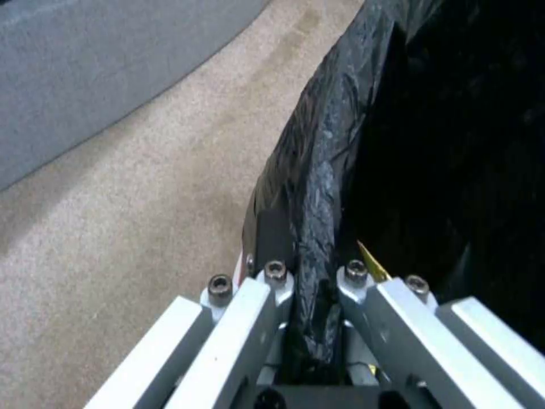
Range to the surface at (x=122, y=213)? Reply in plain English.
Estimated at 42.8 cm.
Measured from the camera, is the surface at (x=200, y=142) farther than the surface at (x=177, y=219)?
Yes.
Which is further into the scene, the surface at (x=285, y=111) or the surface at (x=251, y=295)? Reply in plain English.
The surface at (x=285, y=111) sits farther back.
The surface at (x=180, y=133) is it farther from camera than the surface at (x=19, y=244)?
Yes.
